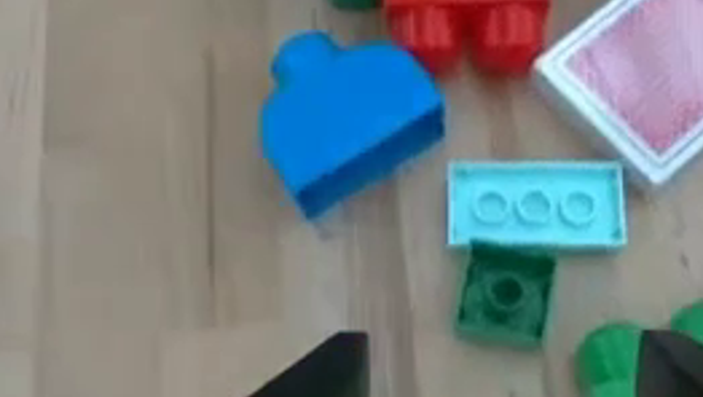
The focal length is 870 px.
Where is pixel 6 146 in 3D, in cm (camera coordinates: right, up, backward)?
(-13.6, 2.1, -35.5)

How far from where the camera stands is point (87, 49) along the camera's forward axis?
14.41 inches

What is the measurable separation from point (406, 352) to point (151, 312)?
9.5 cm

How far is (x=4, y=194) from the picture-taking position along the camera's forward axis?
347 millimetres

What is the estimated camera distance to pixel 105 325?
0.325 metres

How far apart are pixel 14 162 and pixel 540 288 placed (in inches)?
8.27

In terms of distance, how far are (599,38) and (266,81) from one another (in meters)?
0.131

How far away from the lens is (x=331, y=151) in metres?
0.305

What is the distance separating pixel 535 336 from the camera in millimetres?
292

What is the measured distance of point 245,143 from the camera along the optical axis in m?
0.344

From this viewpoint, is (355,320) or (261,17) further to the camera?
(261,17)

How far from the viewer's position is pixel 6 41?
37.1cm

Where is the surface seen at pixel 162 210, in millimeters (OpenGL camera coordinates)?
(-72, -5, -338)

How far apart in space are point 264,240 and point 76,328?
7.6 centimetres

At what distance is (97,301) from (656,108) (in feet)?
0.717

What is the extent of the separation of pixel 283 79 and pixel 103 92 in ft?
0.263

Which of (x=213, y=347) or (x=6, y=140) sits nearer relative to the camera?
(x=213, y=347)

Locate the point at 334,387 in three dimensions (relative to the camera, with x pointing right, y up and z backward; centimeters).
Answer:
(-0.2, -1.9, -8.5)

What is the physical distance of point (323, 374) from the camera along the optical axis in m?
0.090

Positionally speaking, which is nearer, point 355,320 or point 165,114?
point 355,320

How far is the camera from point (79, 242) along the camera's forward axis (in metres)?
0.337
